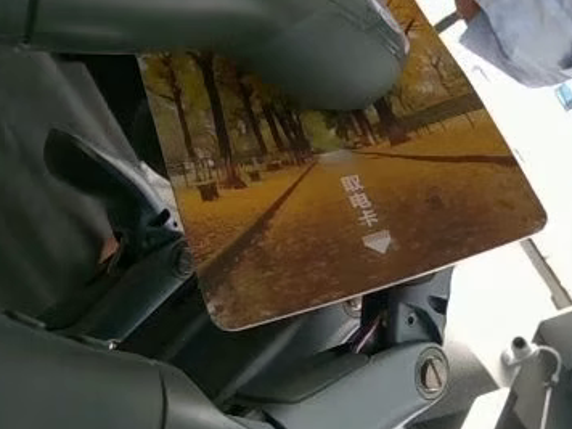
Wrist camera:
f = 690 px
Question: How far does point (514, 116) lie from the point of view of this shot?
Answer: 338.5 centimetres, roughly.

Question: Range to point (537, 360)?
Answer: 321.9 centimetres.

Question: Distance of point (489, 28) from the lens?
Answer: About 175.5 centimetres from the camera.

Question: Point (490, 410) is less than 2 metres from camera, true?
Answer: No

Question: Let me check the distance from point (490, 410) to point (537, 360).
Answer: About 54.1 centimetres.

